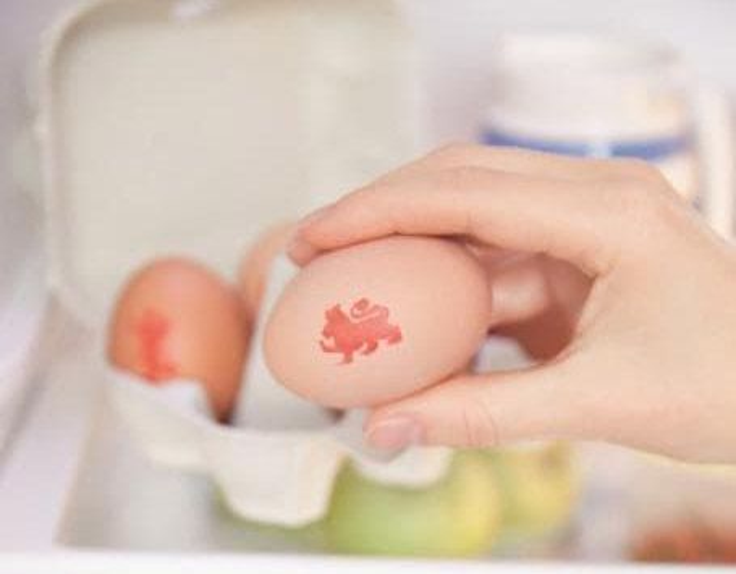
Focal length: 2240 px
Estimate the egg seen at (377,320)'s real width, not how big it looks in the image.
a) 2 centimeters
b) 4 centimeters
b
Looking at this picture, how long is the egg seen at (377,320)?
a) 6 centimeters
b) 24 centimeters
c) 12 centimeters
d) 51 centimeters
a
